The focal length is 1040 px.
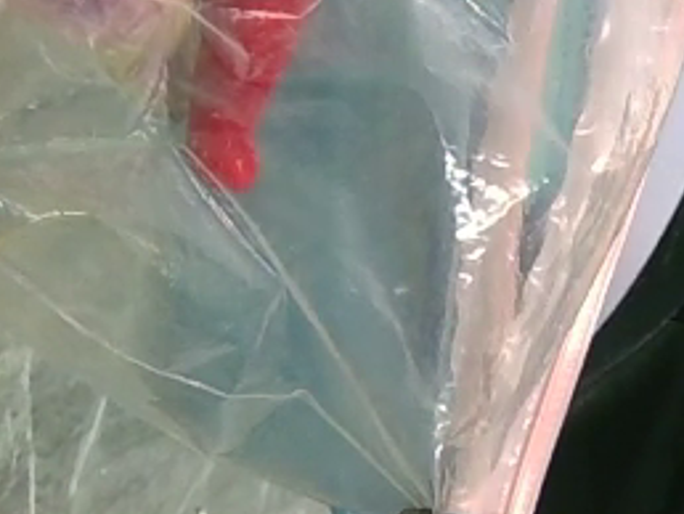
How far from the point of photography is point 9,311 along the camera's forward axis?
276 millimetres

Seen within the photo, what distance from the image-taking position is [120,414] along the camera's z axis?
33.5cm

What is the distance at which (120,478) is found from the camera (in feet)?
1.111

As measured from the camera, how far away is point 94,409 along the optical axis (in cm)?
32.4

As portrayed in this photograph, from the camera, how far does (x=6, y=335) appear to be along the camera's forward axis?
0.286 metres

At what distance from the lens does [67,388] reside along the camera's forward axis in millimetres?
311
